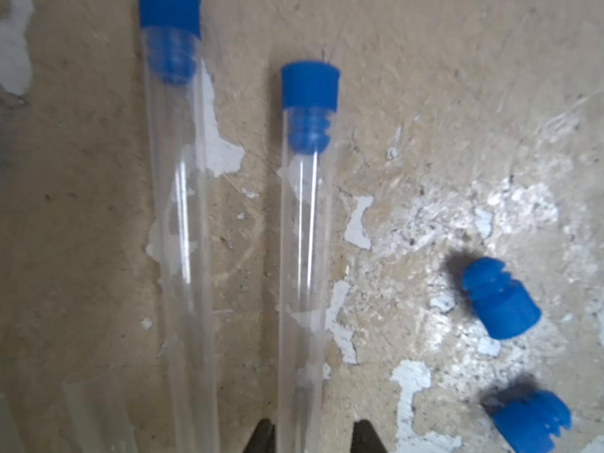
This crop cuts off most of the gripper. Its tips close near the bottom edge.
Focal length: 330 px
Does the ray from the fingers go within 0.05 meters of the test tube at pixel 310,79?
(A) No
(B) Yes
A
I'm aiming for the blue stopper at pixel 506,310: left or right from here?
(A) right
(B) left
A
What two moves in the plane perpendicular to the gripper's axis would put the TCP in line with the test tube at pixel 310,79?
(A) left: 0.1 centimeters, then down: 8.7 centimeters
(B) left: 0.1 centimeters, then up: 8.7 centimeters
B
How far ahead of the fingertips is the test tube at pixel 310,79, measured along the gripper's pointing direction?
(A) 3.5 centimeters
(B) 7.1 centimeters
A
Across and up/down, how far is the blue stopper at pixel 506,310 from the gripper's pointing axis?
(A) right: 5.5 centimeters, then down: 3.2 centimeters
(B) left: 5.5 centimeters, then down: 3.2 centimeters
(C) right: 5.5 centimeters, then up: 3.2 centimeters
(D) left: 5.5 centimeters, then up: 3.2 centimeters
C
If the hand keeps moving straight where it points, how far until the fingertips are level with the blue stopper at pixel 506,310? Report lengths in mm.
15 millimeters
